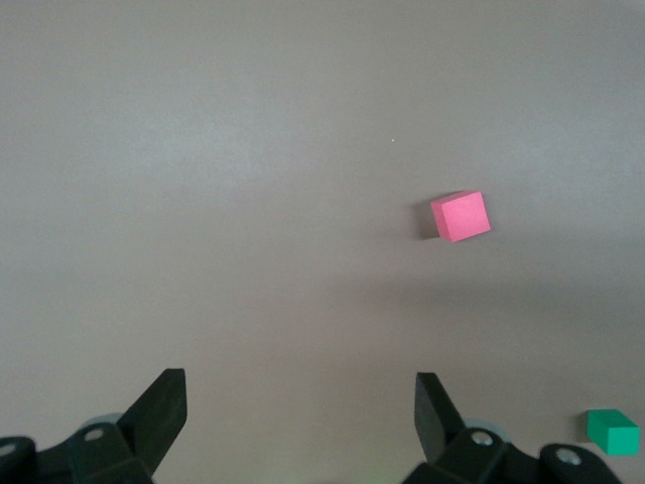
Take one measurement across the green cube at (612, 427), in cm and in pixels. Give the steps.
Real span ≈ 7.2 cm
Edge pixels: (612, 409), (612, 455)
Span in the image = 455 − 409 = 46 px
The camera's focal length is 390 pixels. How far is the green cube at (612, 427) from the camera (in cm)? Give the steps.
Distance = focal length × real span ÷ span in the image = 390 × 7.2 ÷ 46 = 61.0 cm
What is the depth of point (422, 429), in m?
0.138
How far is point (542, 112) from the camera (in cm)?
59.6
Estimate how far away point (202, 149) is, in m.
0.614
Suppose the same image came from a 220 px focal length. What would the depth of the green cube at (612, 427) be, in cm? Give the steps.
Distance = focal length × real span ÷ span in the image = 220 × 7.2 ÷ 46 = 34.4 cm
